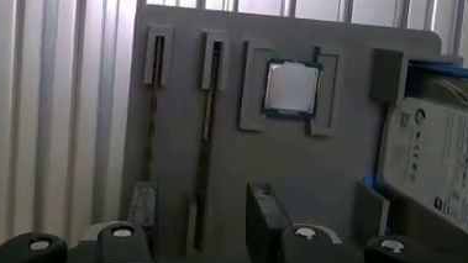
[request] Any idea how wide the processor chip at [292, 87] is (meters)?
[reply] roughly 0.034 meters
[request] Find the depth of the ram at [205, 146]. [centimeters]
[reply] roughly 32.4 centimeters
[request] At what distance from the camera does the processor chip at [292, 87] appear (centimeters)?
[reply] roughly 31.4 centimeters
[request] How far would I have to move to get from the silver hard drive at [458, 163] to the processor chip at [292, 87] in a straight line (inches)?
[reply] roughly 4.0 inches
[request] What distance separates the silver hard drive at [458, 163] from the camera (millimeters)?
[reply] roughly 250 millimeters
